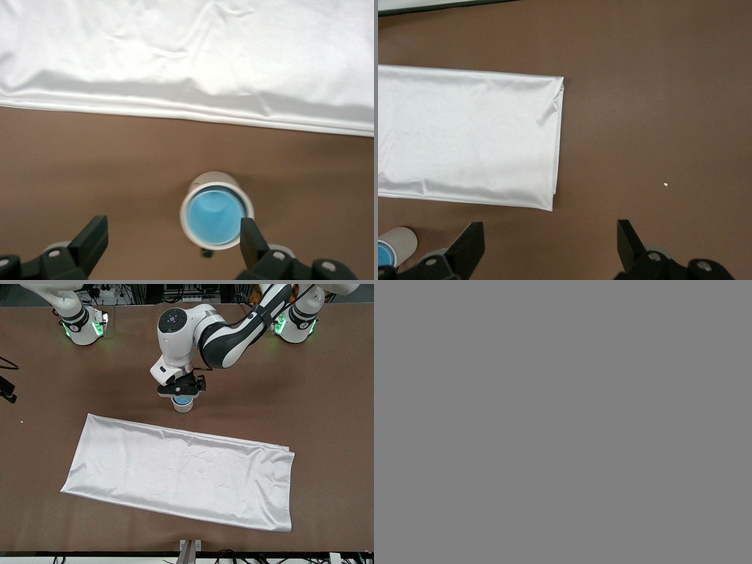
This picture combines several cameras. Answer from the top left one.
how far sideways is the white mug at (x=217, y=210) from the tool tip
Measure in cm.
For the white mug at (x=217, y=210): 5.6 cm to the right.

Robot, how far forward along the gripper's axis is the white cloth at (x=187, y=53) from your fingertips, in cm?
Approximately 21.2 cm.

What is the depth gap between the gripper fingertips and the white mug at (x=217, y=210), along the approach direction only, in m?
The white mug at (x=217, y=210) is 0.193 m ahead.

